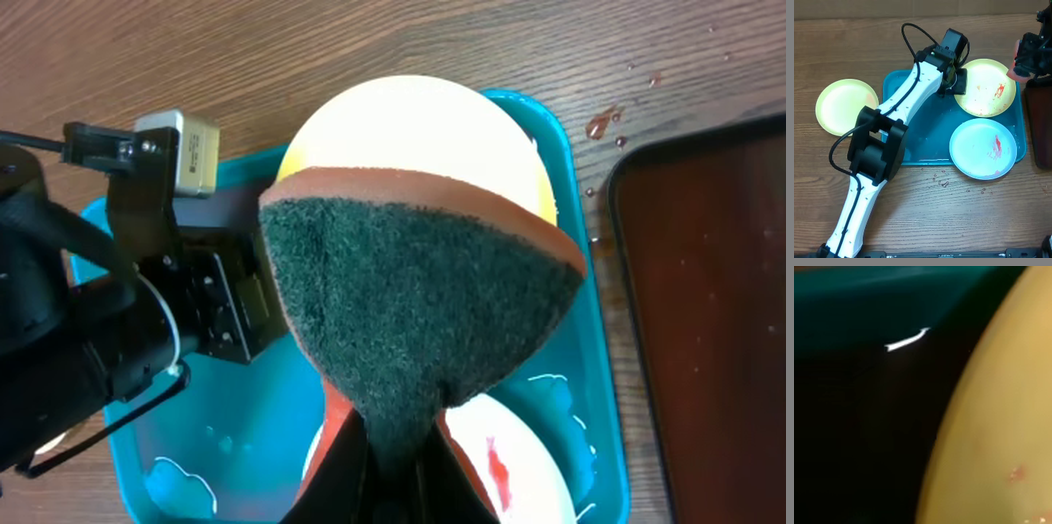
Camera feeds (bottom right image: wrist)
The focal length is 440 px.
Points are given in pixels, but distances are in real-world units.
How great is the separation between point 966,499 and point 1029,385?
0.028m

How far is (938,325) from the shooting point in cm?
10.0

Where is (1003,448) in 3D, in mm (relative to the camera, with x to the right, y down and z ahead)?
(18, 12, 95)

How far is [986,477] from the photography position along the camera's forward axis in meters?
0.094

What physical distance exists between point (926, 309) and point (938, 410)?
0.075 feet

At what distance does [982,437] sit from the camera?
9.2 cm

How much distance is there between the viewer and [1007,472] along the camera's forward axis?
0.097 m

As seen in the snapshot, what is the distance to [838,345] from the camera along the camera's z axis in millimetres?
96

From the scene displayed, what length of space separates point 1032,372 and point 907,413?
2.9 cm

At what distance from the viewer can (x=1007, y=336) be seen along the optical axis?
9.0cm

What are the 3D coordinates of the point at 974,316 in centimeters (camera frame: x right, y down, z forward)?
(1.2, -1.8, 10.2)

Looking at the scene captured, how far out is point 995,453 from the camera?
9.4 centimetres

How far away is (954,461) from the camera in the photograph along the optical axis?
9.0 cm

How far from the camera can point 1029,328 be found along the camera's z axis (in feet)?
0.302

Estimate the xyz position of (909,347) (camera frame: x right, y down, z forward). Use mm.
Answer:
(-3, -11, 100)
